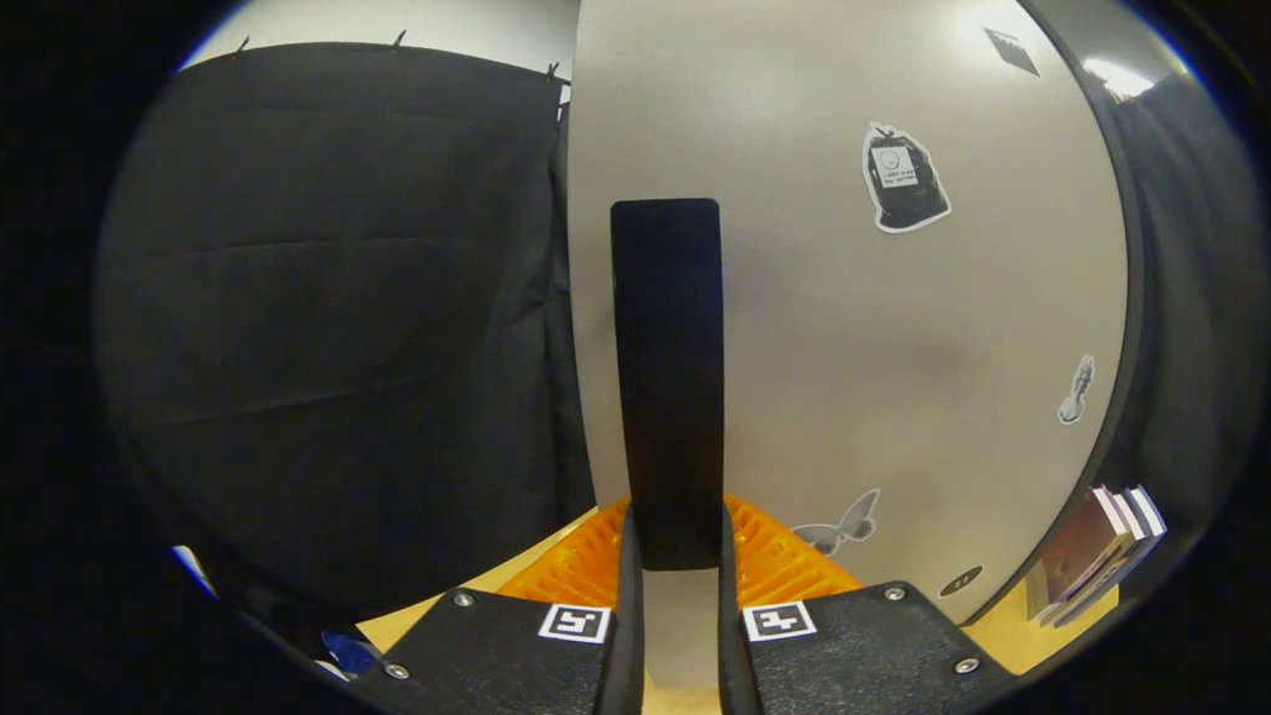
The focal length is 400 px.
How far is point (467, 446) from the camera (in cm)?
93.1
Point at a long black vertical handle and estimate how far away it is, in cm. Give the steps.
Pixel: (660, 227)
Opposite edges: (619, 386), (723, 382)
Size in pixels = √((723 − 619)² + (386 − 382)²) = 104 px
True size ≈ 2.9 cm
Depth = focal length × true size / size in pixels = 400 × 2.9 / 104 = 11.2 cm
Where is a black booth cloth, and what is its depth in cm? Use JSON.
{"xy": [393, 435], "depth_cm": 73.2}
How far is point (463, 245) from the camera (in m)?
0.954
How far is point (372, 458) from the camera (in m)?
0.675
